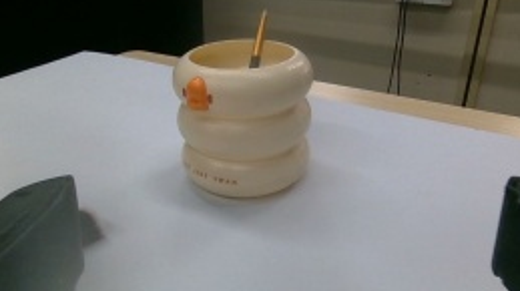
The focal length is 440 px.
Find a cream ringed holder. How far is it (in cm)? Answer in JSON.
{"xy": [245, 117], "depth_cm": 29.3}
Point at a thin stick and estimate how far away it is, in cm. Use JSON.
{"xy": [260, 39], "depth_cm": 34.6}
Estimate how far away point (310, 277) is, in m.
0.257
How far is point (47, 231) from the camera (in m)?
0.075
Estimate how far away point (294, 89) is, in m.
0.295
